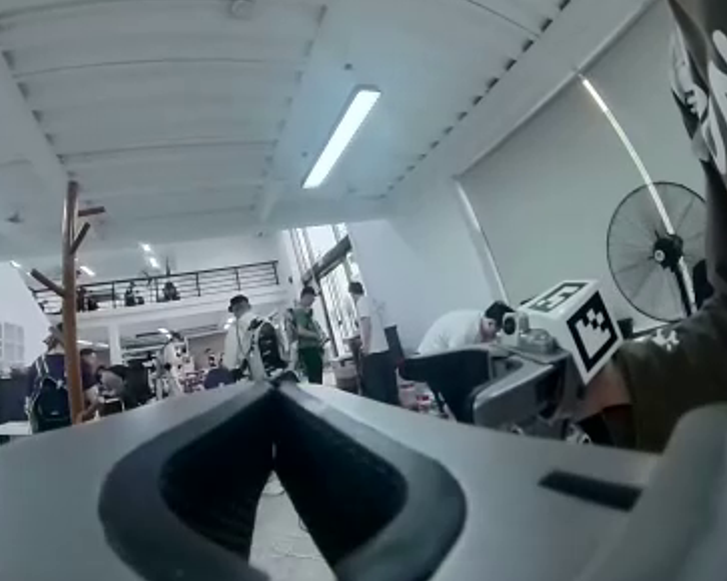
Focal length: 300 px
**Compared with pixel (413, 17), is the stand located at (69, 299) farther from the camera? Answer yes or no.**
no

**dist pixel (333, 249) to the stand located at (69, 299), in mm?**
Around 4384 mm, point to point.

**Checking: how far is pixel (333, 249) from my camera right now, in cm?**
Depth: 479.4 cm.

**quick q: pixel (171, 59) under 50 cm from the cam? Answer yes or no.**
no

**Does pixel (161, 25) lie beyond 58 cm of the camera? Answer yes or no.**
yes

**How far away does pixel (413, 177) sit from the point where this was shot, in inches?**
It's roughly 156.1 in from the lens.

